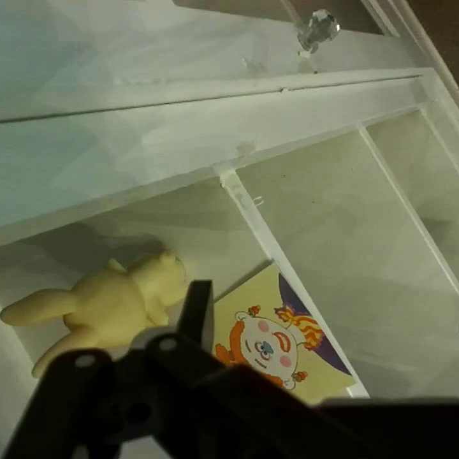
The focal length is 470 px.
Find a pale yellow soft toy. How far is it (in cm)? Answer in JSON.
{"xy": [115, 303], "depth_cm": 33.0}
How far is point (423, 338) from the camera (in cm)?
60.3
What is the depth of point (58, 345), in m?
0.30
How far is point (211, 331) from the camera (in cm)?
15.1
